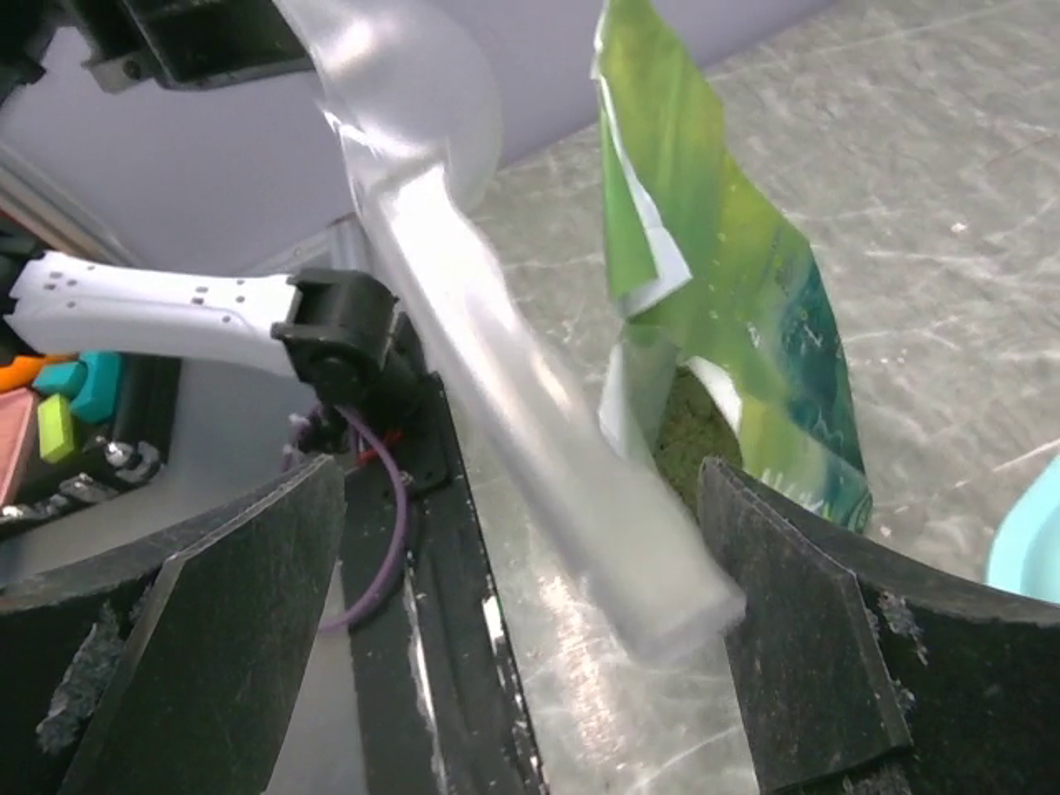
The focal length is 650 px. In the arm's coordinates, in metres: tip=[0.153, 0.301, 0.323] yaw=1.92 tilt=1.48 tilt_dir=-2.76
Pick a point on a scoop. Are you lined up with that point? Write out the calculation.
Scoop: pixel (409, 91)
Spot straight below the gripper: (519, 474)
Gap right in the image ≈ -0.006 m
Gap up in the image ≈ 0.068 m
Image right, in the arm's axes = (cos(yaw), sin(yaw)) = (cos(1.92), sin(1.92)) = (-0.342, 0.940)
Image up, in the arm's axes = (-sin(yaw), cos(yaw)) = (-0.940, -0.342)
Move = gap right · image right + gap up · image up = -0.006 · (-0.342, 0.940) + 0.068 · (-0.940, -0.342) = (-0.062, -0.029) m
Goal = tip + move = (0.153, 0.301) + (-0.062, -0.029) = (0.091, 0.272) m
Length of the move = √((-0.062)² + (-0.029)²) = 0.068 m
Lined up (within 0.02 m)? 0.068 ≥ 0.02, so no
